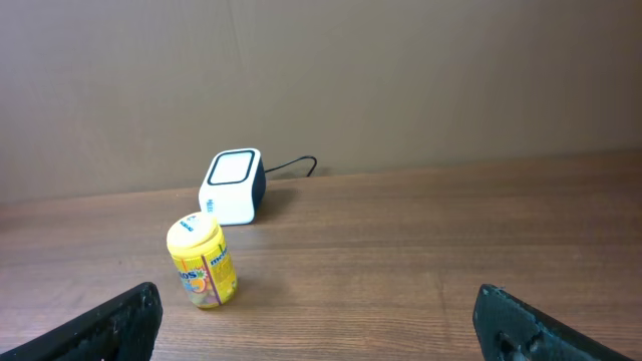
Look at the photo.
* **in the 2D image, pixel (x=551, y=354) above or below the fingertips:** below
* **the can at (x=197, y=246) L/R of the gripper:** left
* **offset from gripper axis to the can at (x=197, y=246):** left by 12.3 cm / down by 12.5 cm
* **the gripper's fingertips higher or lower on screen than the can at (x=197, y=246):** lower
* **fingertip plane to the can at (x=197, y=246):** 19.6 cm
